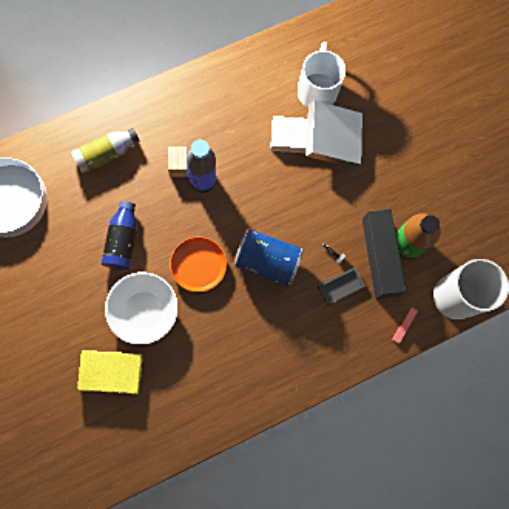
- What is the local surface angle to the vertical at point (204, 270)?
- 90°.
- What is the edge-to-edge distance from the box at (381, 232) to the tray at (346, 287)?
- 17 millimeters.
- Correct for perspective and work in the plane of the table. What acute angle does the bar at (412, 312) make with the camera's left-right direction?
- 58°.
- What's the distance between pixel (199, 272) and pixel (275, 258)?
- 152 millimeters.
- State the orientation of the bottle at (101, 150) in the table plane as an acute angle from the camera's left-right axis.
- 29°.
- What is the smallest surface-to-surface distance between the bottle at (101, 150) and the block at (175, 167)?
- 58 millimeters.
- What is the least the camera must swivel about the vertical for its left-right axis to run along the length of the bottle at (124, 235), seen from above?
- 82°.
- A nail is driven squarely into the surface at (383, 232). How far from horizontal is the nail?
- 90°.
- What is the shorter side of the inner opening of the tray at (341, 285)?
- 32 millimeters.
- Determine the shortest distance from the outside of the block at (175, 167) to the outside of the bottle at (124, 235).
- 88 millimeters.
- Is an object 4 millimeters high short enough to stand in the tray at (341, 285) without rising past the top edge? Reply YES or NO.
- YES.
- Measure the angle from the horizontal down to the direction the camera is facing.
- 77°.
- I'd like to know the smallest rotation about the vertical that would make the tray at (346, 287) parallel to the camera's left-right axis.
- 27°.
